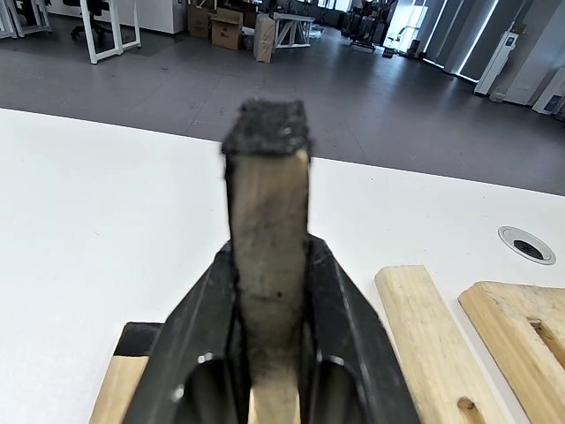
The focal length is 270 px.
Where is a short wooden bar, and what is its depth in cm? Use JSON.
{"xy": [267, 203], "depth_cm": 5.0}
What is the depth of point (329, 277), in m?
0.067
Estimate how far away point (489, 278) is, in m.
0.246
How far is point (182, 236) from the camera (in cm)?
22.1
